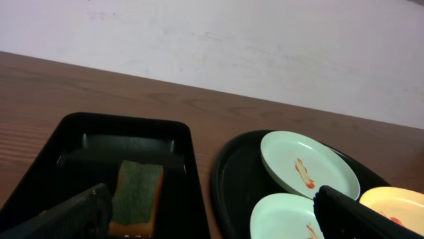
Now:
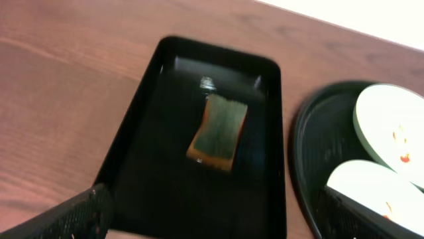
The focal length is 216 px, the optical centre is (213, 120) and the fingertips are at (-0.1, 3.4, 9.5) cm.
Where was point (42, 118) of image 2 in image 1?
out of view
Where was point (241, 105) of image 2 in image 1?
[156, 166]
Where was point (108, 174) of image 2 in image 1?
out of view
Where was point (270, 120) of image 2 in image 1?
[189, 176]
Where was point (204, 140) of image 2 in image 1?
[118, 208]
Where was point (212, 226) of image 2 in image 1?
out of view
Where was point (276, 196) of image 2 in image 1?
out of view
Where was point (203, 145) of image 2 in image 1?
[118, 214]
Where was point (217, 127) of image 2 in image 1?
[131, 191]
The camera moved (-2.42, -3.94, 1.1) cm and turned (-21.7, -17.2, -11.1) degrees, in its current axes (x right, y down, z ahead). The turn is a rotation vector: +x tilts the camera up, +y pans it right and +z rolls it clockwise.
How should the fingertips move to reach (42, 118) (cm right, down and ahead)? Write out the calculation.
In image 1: out of view, so can't triangulate
Estimated depth ≈ 26.1 cm
Right of the camera ≈ -21.0 cm
Down from the camera ≈ -0.2 cm
From the fingertips = (right, down, depth) − fingertips = (-21.0, -0.2, 26.1) − (-0.1, 3.4, 9.5) = (-20.9, -3.6, 16.6) cm
Between the fingers? no
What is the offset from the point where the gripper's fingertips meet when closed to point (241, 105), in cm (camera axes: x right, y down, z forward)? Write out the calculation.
In image 1: (156, 166)
Lens distortion: small
Corrected for the turn = (156, 166) rotated by (21.7, 17.2, 11.1) degrees = (223, 78)
Disparity in y = 78 − 105 = -27 px
Pixels from centre = 78 − 120 = -42 px
Depth = (focal length × move down − pixels from centre × move ahead) / disparity = (216 × (-3.94) − (-42) × 1.1) / (-27) = (-851.04 − (-46.2)) / (-27) = -804.84 / (-27) = 29.8 cm
Right of the camera ≈ 3.8 cm
Down from the camera ≈ -1.9 cm
From the fingertips = (right, down, depth) − fingertips = (3.8, -1.9, 29.8) − (-0.1, 3.4, 9.5) = (3.9, -5.3, 20.3) cm
Between the fingers? no
